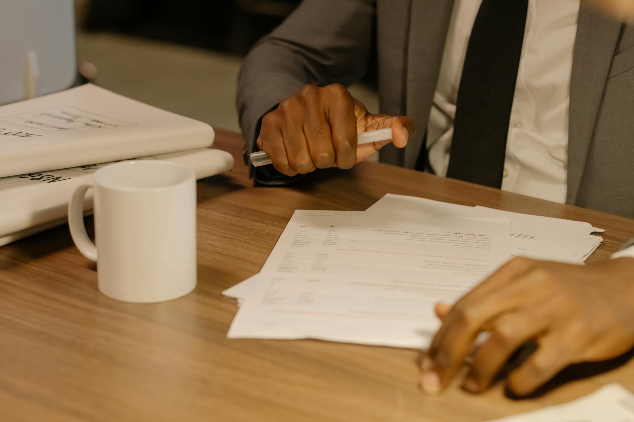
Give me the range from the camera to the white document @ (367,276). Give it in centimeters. Somewhere near 79.6 cm.
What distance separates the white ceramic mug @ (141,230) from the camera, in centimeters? Estimated at 72.3 cm.
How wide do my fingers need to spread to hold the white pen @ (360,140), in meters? I'd say 0.009 m.
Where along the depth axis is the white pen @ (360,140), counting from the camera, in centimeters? Somewhere near 94.3 cm.
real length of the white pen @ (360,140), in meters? Somewhere around 0.149 m.
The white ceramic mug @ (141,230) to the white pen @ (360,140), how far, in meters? Roughly 0.303 m.
